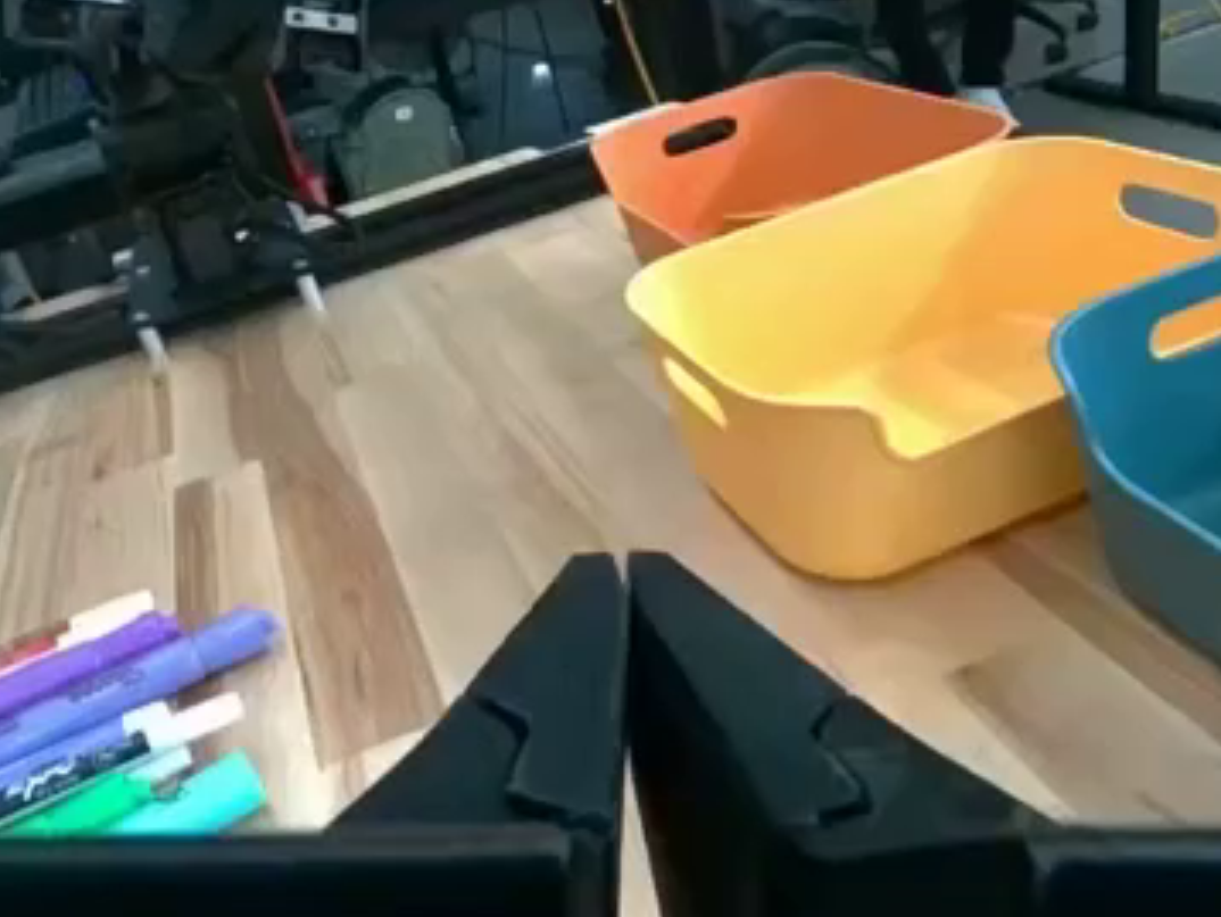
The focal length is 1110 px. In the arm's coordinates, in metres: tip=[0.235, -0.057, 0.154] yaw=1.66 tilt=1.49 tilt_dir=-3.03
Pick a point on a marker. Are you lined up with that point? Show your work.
Marker: at (39, 680)
Where the gripper would land if lowered straight down: below the image
Error right in the image ~ -0.231 m
Error up in the image ~ 0.228 m
Image right, in the arm's axes = (cos(yaw), sin(yaw)) = (cos(1.66), sin(1.66)) = (-0.089, 0.996)
Image up, in the arm's axes = (-sin(yaw), cos(yaw)) = (-0.996, -0.089)
Move = error right * image right + error up * image up = -0.231 * (-0.089, 0.996) + 0.228 * (-0.996, -0.089) = (-0.207, -0.250) m
Target = tip + move = (0.235, -0.057) + (-0.207, -0.250) = (0.028, -0.307) m
Distance to move = sqrt((-0.207)**2 + (-0.250)**2) = 0.325 m
Lined up (within 0.02 m)? 0.325 >= 0.02, so no
